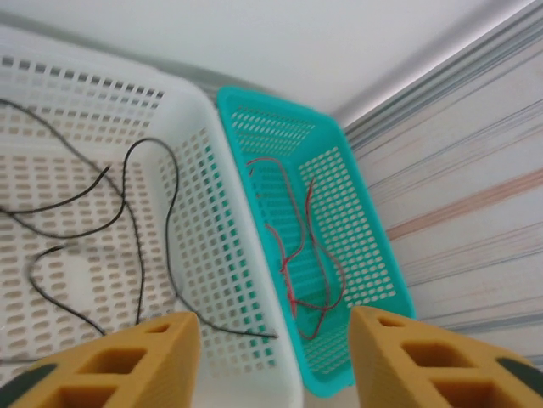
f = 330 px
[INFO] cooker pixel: Not in this picture.
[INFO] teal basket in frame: Yes.
